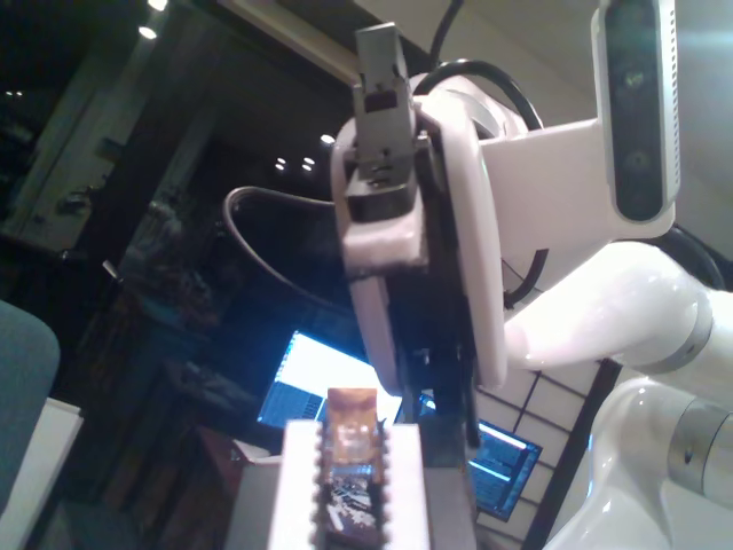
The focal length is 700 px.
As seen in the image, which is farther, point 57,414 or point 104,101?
point 104,101

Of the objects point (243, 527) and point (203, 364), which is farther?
point (203, 364)

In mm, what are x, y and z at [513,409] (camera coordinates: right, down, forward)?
(534, 473, 2563)

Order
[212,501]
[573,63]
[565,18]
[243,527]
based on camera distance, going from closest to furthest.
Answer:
1. [243,527]
2. [212,501]
3. [565,18]
4. [573,63]

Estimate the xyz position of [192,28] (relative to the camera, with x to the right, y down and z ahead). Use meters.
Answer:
(-0.568, -0.819, 2.288)

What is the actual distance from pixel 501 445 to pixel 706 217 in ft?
4.322

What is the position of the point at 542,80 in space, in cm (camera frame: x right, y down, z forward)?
(60.2, -68.8, 242.7)

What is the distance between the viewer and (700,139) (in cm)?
264.2

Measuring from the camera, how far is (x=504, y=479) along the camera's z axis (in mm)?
2323

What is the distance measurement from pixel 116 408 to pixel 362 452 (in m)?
2.366

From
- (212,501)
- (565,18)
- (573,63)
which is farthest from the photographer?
(573,63)

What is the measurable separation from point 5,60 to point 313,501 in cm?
255.9

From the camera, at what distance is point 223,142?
2.356 m

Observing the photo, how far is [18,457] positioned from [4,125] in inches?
52.92

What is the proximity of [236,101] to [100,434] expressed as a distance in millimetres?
1187

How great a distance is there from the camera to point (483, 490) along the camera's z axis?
231.2 cm

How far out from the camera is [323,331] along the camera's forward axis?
204.3cm

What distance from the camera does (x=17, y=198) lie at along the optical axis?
2.275m

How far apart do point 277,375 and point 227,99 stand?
0.964 metres

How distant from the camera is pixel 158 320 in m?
2.332

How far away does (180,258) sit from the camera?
2.341m

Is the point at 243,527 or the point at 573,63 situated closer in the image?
the point at 243,527

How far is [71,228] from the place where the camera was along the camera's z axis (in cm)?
227.7
